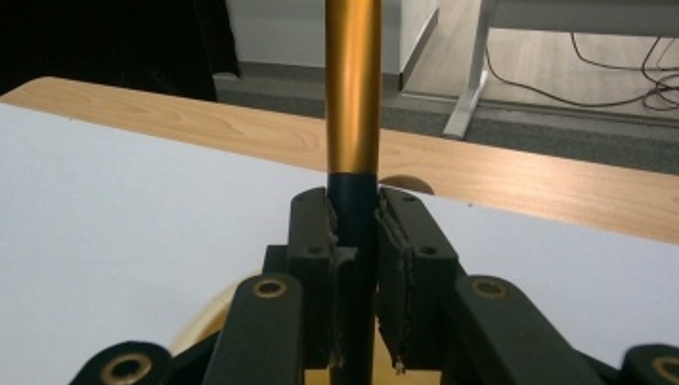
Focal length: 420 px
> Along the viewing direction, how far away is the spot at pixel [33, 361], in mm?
213mm
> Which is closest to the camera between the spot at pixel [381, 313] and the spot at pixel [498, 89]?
The spot at pixel [381, 313]
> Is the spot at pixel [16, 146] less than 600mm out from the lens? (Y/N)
Y
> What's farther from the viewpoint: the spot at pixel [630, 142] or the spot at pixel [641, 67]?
The spot at pixel [641, 67]
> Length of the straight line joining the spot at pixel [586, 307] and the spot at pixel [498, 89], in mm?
1602mm
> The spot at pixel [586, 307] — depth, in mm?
223mm
